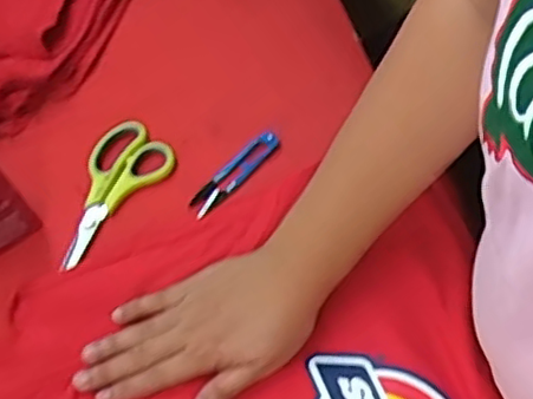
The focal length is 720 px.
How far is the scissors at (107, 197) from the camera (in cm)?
64.6
